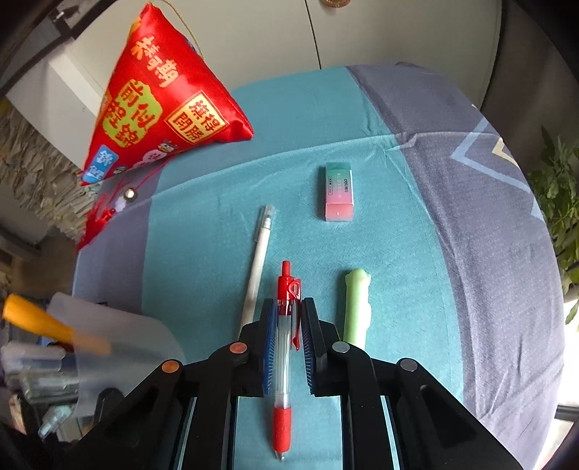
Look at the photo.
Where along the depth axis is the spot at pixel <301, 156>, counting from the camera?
18.0 cm
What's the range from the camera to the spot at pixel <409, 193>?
14.7 cm
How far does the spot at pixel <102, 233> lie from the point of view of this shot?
21.9 cm
